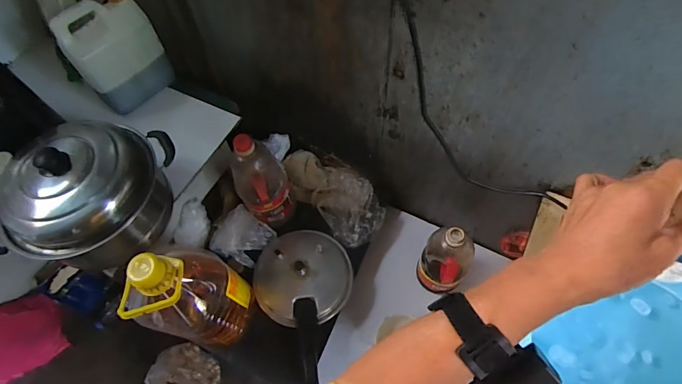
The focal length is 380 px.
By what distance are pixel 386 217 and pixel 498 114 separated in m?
0.421

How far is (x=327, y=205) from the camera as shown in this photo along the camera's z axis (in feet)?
3.069

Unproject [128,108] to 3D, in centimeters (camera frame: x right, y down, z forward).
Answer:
(-47.3, -18.5, 84.4)

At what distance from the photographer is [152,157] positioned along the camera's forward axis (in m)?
0.672

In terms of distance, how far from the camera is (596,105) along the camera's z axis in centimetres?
53.5

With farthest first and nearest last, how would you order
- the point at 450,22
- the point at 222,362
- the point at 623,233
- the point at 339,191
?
the point at 222,362 > the point at 339,191 > the point at 450,22 > the point at 623,233

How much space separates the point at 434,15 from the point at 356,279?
1.907 feet

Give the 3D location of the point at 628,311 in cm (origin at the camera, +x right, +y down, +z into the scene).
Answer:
(38.3, 15.9, 51.7)

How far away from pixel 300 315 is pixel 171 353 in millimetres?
755

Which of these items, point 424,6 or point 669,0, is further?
point 424,6

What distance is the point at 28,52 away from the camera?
96.1cm

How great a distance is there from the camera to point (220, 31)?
80.2cm

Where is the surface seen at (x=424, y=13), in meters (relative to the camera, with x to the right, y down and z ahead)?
(0.113, -0.244, 0.529)

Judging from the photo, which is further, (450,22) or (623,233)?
(450,22)

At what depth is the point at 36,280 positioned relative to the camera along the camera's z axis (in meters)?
1.202

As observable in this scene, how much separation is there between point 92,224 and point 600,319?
2.415 feet

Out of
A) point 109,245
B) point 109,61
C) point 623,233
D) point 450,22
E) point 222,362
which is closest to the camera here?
point 623,233

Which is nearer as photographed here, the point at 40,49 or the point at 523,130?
the point at 523,130

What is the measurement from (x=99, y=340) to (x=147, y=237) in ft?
2.930

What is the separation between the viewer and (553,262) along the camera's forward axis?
0.965ft

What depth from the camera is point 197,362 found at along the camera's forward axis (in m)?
1.260

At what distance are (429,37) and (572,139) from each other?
27.2 cm

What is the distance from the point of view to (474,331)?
0.935 feet
